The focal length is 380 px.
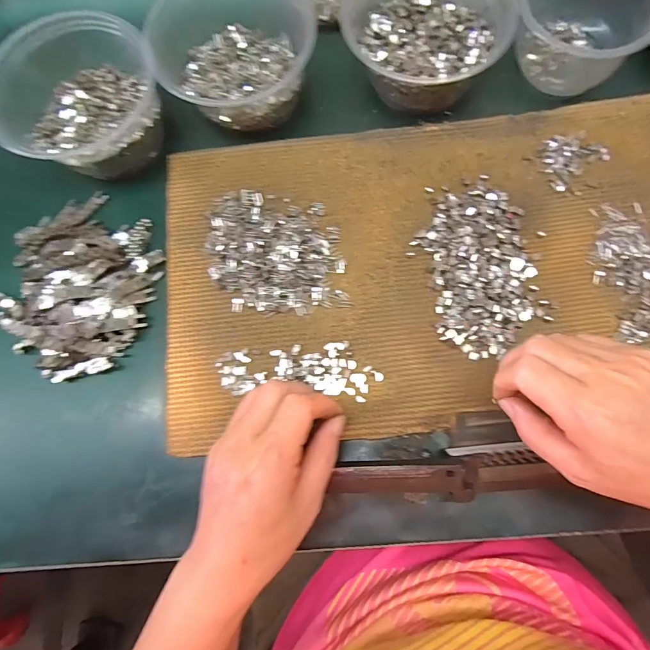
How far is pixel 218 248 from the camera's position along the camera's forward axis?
329mm

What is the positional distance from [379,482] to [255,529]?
0.307ft

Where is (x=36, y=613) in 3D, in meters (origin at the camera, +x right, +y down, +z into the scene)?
(-0.729, 0.743, 1.029)

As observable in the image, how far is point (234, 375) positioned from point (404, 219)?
189 millimetres

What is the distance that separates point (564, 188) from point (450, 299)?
13.8 cm

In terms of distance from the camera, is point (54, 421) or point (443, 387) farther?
point (54, 421)

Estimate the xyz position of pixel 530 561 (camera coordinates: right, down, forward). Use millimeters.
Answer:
(167, 192, 284)

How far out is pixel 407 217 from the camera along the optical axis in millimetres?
320

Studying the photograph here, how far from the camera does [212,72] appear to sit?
0.36 meters

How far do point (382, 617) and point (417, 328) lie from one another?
21.8cm

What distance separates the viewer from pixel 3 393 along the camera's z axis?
0.38 m

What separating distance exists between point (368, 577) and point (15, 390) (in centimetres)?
36.8

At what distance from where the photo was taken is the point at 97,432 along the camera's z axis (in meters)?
0.33

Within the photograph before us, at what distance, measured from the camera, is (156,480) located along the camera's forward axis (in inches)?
11.87

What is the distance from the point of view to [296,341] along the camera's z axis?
307 mm

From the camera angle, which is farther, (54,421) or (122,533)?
(54,421)

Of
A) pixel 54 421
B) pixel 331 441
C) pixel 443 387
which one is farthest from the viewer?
pixel 54 421

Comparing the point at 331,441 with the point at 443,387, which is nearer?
the point at 331,441

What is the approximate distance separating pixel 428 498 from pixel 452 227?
0.696ft

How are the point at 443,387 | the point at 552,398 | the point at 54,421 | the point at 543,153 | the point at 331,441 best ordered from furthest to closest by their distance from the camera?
the point at 54,421, the point at 543,153, the point at 443,387, the point at 331,441, the point at 552,398

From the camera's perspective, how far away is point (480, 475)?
0.828 ft

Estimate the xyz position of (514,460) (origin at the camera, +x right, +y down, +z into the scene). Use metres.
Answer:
(0.134, 0.095, 0.249)

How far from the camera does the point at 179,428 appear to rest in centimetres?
30.2
